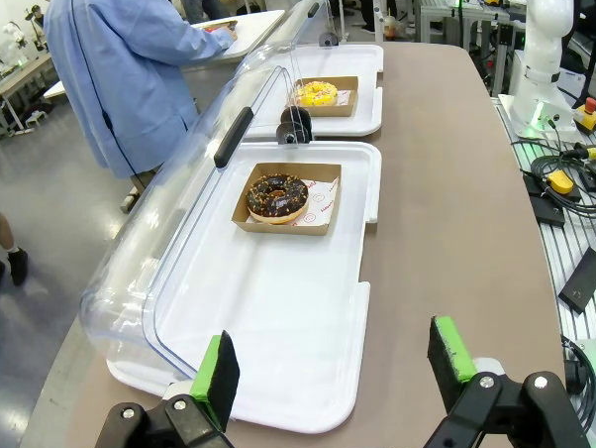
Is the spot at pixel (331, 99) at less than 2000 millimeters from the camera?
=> yes
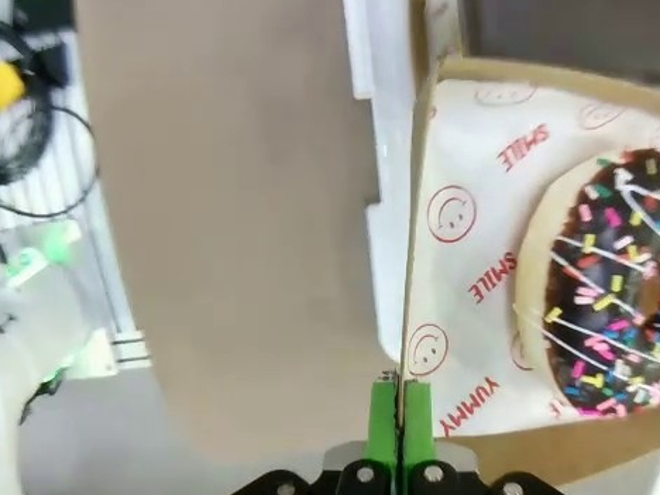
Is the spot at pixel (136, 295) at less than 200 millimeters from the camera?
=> no
